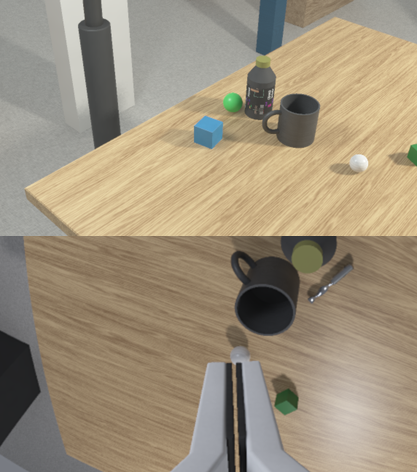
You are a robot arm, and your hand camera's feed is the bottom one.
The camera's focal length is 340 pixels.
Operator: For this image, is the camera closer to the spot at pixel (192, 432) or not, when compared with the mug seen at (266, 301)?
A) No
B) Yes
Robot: A
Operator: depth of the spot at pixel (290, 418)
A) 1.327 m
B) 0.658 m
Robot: B
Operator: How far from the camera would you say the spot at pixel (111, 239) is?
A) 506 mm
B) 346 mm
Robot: A
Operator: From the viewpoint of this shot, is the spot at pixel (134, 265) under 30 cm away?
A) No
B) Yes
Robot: A
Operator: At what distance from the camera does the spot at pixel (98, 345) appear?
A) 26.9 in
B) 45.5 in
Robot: A
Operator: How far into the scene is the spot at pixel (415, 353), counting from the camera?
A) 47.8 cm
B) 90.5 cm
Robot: A
